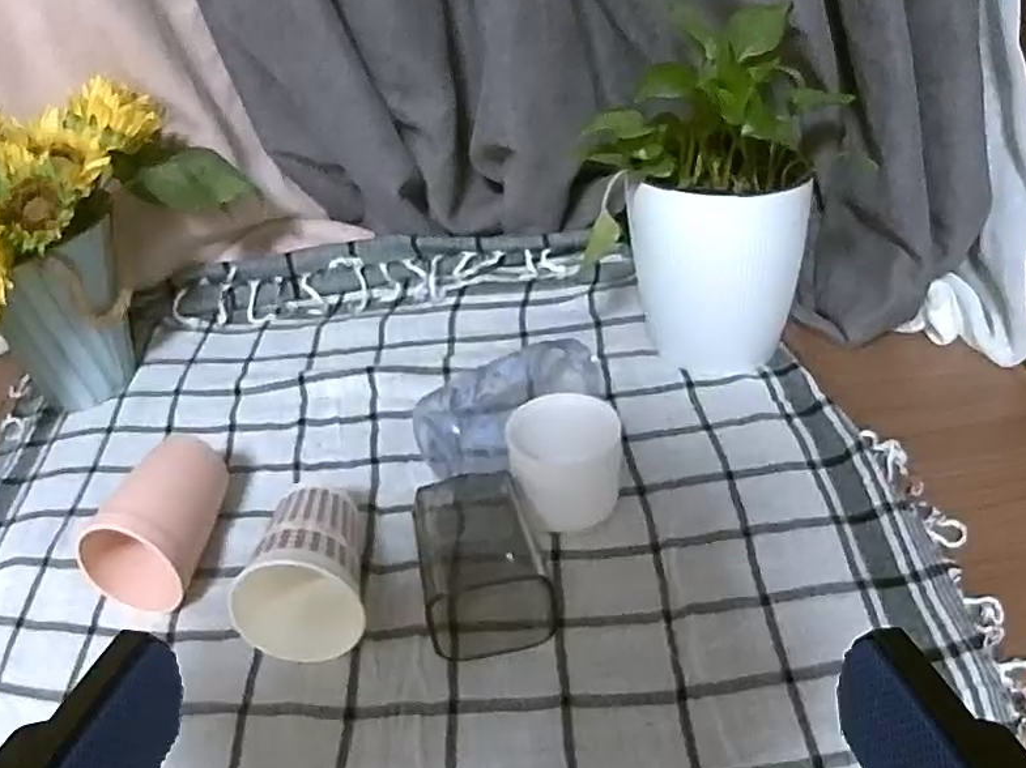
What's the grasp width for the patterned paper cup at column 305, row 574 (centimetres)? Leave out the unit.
6.3
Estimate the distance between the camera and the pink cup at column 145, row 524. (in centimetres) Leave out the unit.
43.4
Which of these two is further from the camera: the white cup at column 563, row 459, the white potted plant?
white potted plant
